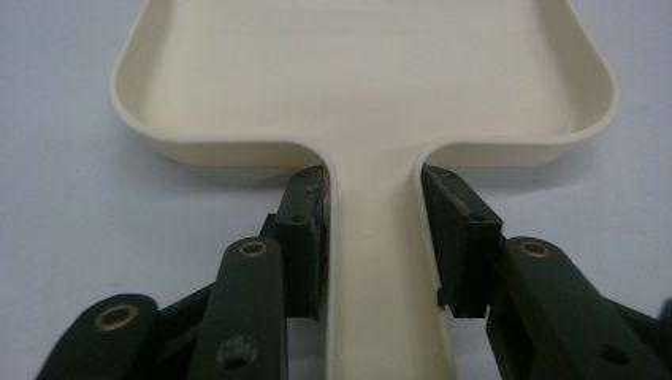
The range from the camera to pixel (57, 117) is 13.2 centimeters.
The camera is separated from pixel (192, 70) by 14.1 centimeters.
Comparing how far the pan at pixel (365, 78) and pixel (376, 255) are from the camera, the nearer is pixel (376, 255).
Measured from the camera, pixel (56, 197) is 11.5 centimeters away.
